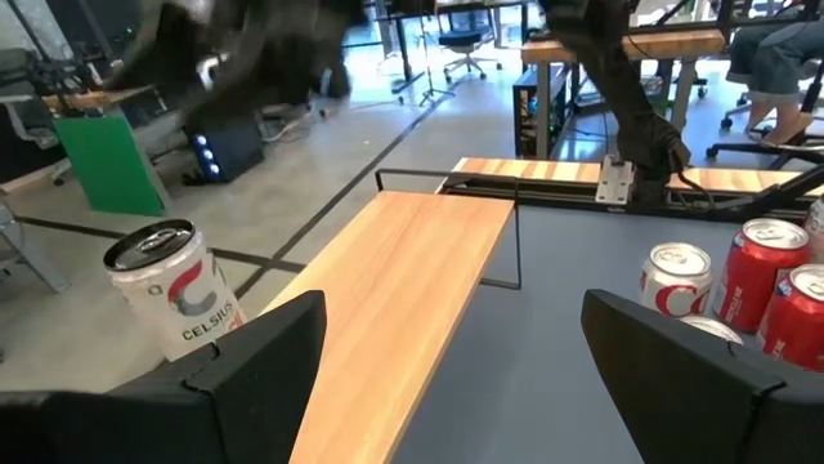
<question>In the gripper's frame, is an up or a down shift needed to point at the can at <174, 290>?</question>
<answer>down</answer>
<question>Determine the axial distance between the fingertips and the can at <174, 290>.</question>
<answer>135 millimeters</answer>
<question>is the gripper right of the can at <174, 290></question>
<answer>yes</answer>
